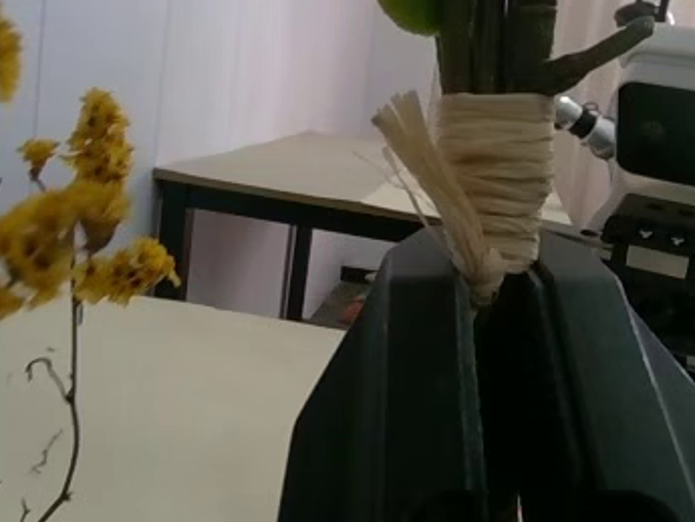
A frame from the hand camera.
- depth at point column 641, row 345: 6.8 cm.
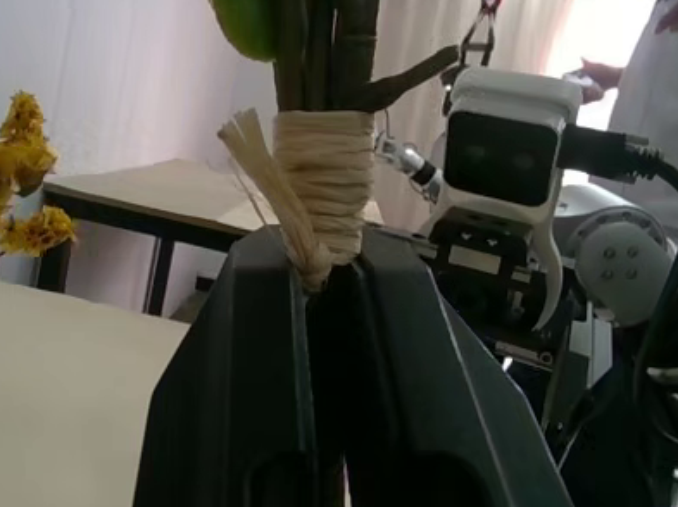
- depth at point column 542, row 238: 26.9 cm.
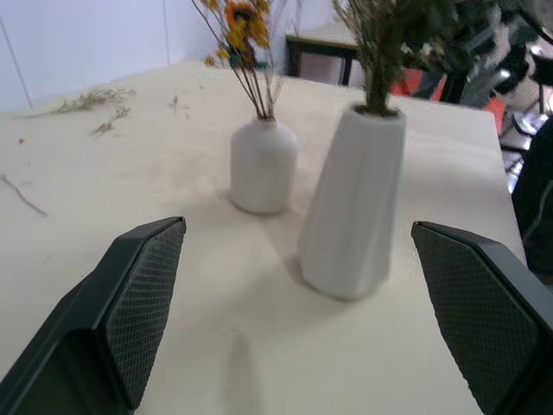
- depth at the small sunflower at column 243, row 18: 25.4 cm.
